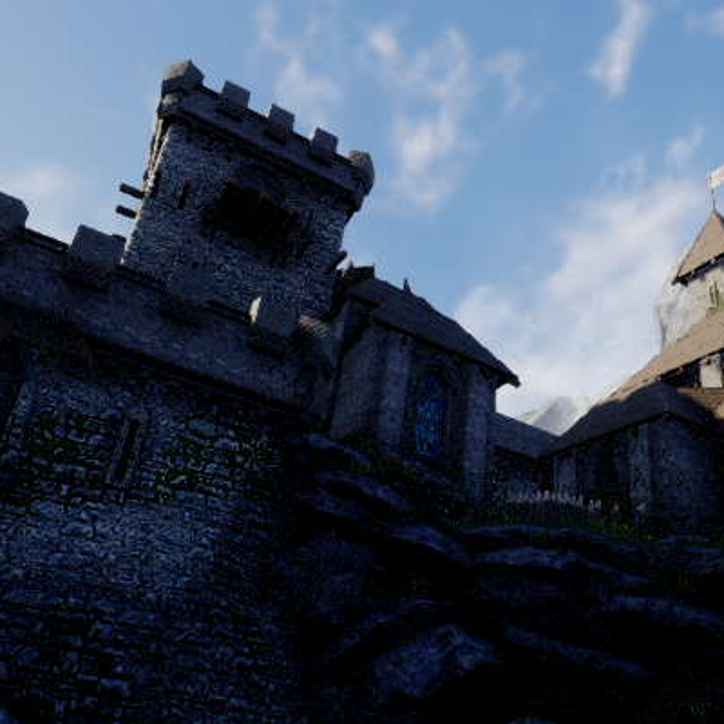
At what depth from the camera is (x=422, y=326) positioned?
24.6 meters

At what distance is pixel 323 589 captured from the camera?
16559 mm

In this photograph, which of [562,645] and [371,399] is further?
[371,399]

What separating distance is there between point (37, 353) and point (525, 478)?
3270 centimetres

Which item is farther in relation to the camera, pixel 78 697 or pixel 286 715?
pixel 286 715

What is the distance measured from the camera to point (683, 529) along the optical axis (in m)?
22.2

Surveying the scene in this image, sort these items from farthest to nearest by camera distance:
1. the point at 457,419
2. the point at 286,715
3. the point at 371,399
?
the point at 457,419, the point at 371,399, the point at 286,715

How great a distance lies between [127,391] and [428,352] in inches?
465

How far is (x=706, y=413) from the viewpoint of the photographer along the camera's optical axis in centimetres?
2632

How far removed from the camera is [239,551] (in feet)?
55.6

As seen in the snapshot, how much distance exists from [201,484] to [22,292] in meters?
7.74

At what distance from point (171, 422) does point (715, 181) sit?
44193 mm

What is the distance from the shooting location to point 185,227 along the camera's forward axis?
27.7 m

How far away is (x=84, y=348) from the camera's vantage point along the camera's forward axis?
54.0 feet

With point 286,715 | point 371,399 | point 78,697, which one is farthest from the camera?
point 371,399

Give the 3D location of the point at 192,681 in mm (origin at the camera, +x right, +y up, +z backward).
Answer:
(-4627, -8757, -14574)

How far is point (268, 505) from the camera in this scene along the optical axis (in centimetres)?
1805

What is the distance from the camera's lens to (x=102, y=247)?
18.3m

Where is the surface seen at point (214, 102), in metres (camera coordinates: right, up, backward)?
(-7.56, 12.88, -31.04)

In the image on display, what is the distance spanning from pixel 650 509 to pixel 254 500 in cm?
1562

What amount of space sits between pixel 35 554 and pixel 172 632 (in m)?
4.27

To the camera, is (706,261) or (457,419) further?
(706,261)

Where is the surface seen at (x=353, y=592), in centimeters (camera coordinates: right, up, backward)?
(-25, -704, -1676)
